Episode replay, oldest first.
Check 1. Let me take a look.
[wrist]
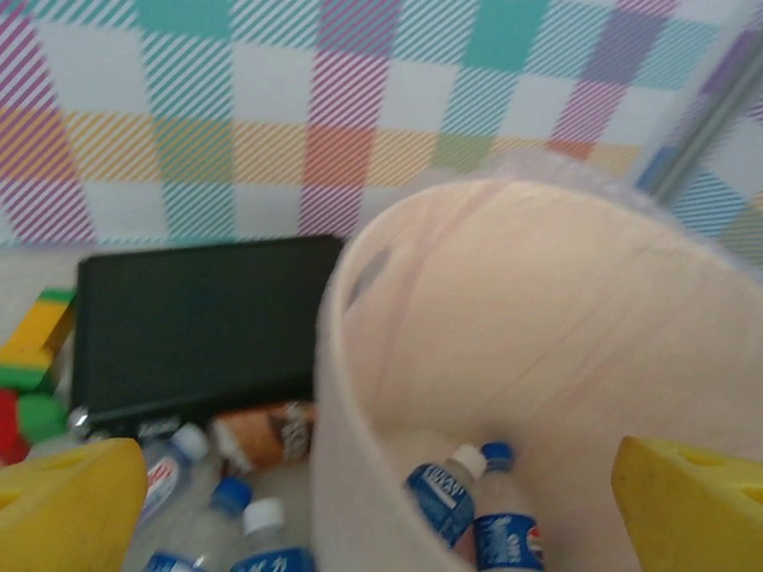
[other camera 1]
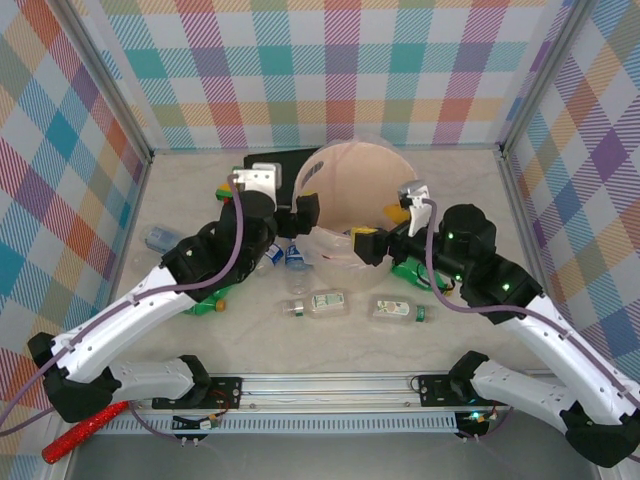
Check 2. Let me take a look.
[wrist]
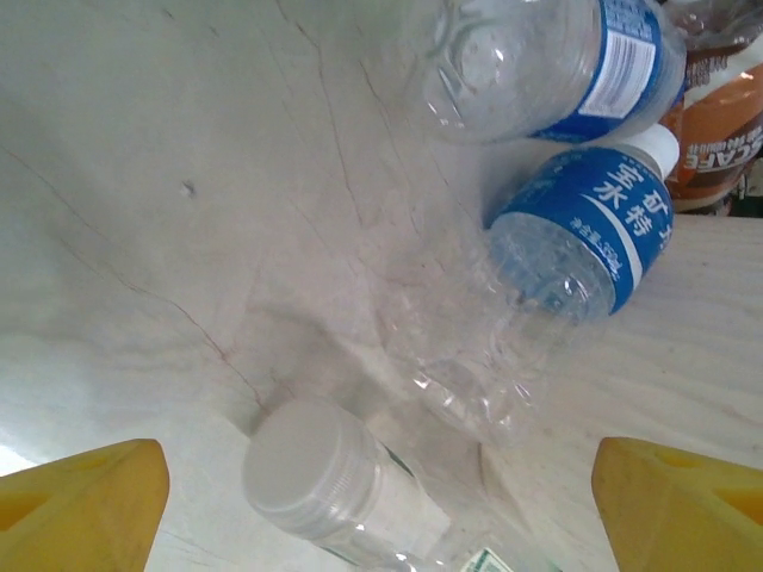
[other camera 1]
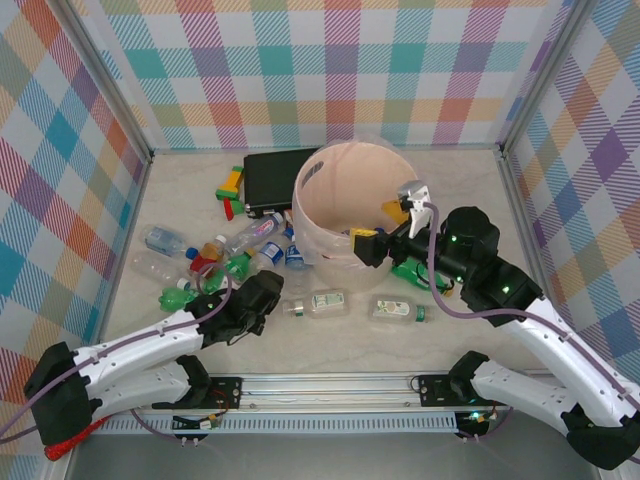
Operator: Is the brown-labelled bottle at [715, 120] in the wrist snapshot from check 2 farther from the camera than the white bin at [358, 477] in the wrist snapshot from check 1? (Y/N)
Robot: Y
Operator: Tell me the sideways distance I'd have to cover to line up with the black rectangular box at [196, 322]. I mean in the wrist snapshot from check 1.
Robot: Left: 17.3 cm
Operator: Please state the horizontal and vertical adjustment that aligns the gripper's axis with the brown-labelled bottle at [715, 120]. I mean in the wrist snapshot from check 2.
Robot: Right: 16.7 cm; up: 4.7 cm
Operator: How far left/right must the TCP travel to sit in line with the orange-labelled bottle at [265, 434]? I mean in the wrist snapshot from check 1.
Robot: Left: 9.3 cm
